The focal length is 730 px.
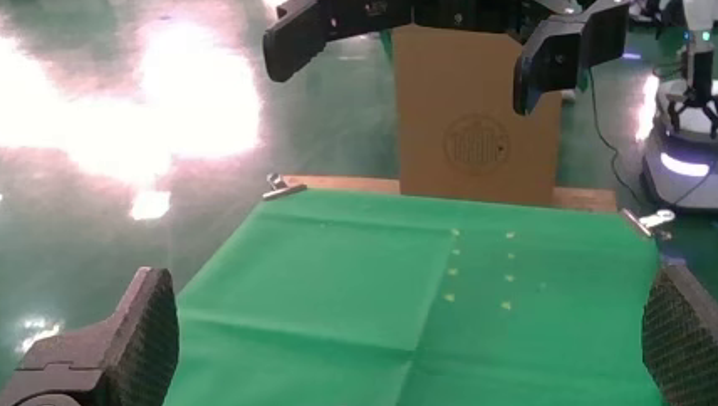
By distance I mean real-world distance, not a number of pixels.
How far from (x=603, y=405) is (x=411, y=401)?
194mm

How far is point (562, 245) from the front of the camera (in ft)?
3.17

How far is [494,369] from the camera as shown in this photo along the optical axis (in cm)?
77.0

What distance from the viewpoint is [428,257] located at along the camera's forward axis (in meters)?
0.94

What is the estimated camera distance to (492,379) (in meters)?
0.76

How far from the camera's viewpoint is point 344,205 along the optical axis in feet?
3.44

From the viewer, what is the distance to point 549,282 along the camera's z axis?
2.954 feet

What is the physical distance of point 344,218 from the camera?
1019 mm

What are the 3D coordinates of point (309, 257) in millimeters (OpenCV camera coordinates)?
(-64, 71, 942)

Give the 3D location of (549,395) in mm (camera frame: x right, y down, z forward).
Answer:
(196, 198, 739)

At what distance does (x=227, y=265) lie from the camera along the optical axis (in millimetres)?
922

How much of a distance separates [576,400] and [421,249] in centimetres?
30.1

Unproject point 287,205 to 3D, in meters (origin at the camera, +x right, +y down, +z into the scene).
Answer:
(-0.101, 0.005, 1.046)

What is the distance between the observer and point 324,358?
30.96 inches

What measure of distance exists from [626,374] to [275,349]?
1.239ft
